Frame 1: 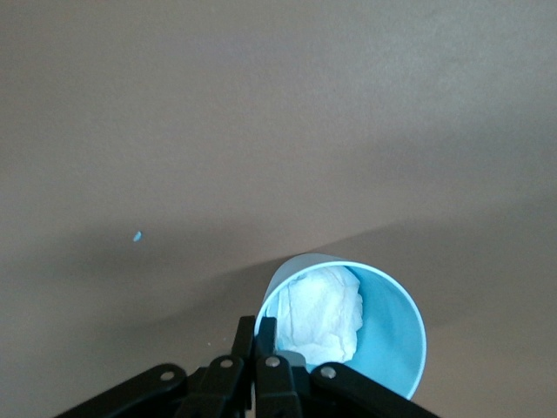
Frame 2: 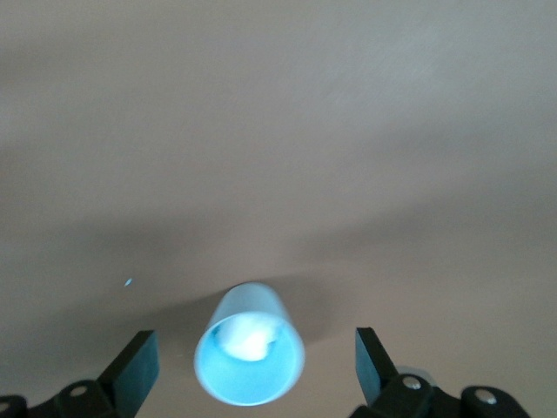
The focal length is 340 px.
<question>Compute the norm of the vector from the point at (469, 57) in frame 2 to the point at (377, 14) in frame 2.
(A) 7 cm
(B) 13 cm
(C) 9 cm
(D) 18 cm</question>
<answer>(C) 9 cm</answer>
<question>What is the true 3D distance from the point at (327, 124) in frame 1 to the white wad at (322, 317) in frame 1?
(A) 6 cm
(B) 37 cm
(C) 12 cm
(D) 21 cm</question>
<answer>(C) 12 cm</answer>
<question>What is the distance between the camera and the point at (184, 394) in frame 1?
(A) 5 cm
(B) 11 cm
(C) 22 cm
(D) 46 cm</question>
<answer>(B) 11 cm</answer>
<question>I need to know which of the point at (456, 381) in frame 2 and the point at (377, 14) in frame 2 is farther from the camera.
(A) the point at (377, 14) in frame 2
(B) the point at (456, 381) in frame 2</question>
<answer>(B) the point at (456, 381) in frame 2</answer>
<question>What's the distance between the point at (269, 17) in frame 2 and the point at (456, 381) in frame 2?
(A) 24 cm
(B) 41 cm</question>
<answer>(B) 41 cm</answer>
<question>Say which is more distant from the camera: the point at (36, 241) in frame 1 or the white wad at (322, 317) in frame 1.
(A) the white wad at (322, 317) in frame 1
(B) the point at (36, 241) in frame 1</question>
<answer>(B) the point at (36, 241) in frame 1</answer>
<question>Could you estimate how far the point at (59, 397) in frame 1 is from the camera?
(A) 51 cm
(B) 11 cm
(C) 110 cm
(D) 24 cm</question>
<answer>(D) 24 cm</answer>
